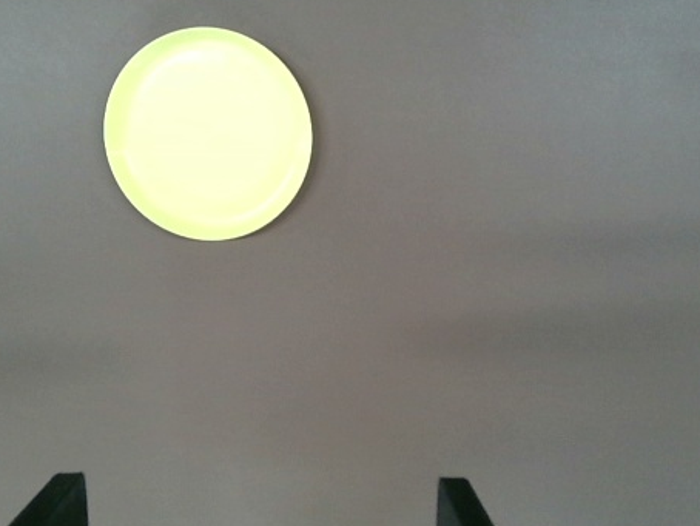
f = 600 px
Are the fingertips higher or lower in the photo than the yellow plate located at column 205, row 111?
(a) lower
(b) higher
a
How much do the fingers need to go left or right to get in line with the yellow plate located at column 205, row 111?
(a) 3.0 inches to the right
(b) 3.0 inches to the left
b
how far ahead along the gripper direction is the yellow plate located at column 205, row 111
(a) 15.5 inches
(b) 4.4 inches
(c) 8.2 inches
a
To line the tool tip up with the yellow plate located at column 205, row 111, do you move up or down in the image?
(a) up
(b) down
a
